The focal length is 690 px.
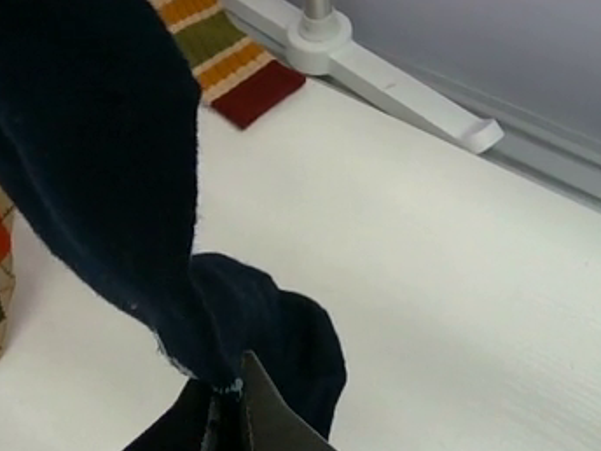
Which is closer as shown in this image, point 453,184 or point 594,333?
point 594,333

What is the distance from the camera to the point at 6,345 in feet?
1.475

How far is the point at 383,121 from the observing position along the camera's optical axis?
55.2cm

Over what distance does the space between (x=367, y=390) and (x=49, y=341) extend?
0.704 feet

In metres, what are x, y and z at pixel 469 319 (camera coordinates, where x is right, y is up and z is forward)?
(0.107, -0.060, 0.445)

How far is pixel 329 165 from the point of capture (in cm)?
53.0

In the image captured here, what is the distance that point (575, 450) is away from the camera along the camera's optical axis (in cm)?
39.1

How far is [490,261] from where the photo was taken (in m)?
0.470

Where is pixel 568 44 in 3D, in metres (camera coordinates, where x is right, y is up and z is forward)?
(0.199, 0.134, 0.541)

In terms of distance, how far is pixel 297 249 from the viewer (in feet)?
1.590

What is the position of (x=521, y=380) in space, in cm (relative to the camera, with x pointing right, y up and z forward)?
(13.3, -9.4, 41.8)

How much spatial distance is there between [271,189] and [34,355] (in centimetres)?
20.8

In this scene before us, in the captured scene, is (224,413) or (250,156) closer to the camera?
(224,413)

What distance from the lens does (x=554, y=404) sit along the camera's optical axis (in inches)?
16.07

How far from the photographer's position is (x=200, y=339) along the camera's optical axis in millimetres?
118

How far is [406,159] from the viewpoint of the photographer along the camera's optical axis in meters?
0.528

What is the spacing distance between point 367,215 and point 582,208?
0.482ft

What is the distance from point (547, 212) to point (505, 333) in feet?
0.336

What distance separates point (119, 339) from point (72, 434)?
0.227 ft

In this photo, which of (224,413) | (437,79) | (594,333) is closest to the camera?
(224,413)

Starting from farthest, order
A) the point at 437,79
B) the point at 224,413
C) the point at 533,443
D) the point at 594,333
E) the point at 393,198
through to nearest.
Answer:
1. the point at 437,79
2. the point at 393,198
3. the point at 594,333
4. the point at 533,443
5. the point at 224,413

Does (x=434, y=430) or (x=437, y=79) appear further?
(x=437, y=79)
